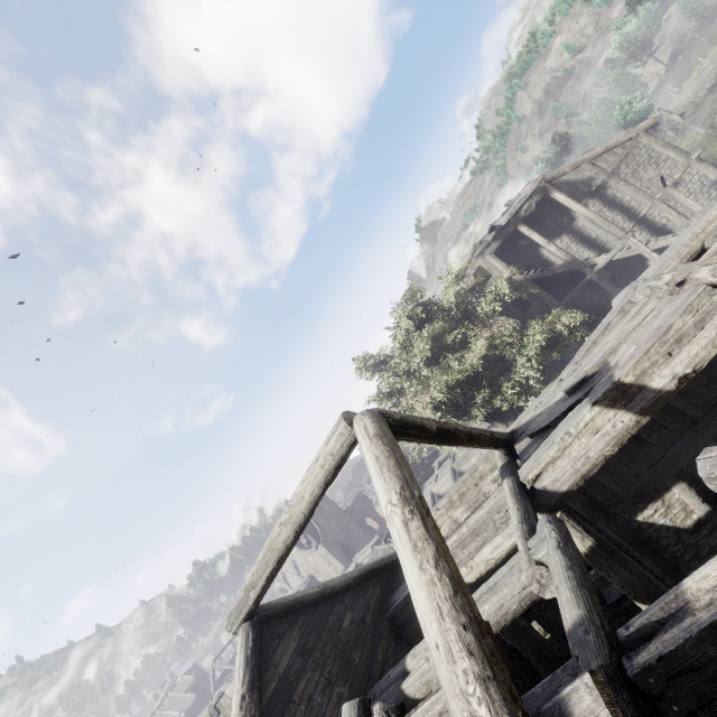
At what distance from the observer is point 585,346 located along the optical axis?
8406 mm

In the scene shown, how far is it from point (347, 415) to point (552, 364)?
65.3 ft

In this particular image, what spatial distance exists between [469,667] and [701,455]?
9.00 ft

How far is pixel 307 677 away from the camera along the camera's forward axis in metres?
6.30

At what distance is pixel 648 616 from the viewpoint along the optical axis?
2975 millimetres

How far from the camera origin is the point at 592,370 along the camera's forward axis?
7.21m

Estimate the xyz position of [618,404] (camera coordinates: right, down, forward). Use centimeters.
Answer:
(441, 79, 607)

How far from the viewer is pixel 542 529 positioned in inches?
199

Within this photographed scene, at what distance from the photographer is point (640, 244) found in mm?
18531

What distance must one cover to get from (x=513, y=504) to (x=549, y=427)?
1748 mm

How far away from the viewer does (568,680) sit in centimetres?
316

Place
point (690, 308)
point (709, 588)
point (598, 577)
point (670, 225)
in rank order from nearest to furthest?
point (709, 588)
point (690, 308)
point (598, 577)
point (670, 225)

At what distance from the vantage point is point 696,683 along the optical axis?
2631mm

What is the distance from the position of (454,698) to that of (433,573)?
2.51 feet

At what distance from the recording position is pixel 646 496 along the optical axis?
8.55 metres

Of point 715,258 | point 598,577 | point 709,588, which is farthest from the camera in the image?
point 598,577

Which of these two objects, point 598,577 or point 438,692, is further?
point 598,577

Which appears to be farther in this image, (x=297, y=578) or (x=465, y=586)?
(x=297, y=578)

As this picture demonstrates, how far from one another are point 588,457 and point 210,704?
61.2 meters

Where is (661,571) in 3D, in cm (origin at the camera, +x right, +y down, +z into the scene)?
(731, 515, 865)

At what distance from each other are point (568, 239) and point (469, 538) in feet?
67.8

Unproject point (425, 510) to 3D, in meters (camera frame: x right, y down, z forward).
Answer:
(0.66, 1.51, 3.57)

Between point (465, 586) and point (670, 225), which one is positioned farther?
point (670, 225)
